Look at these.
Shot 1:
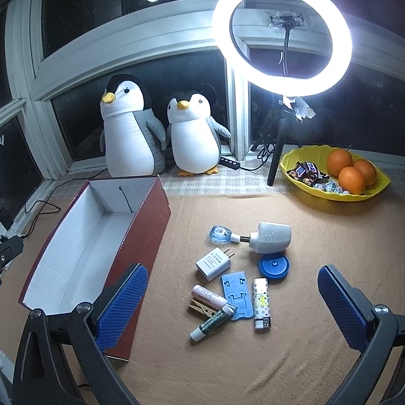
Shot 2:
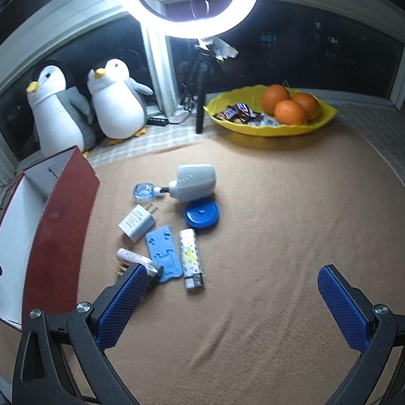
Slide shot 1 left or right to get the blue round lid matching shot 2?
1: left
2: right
1: left

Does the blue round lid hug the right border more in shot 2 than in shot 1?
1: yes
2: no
2: no

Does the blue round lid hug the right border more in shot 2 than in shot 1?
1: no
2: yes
1: no

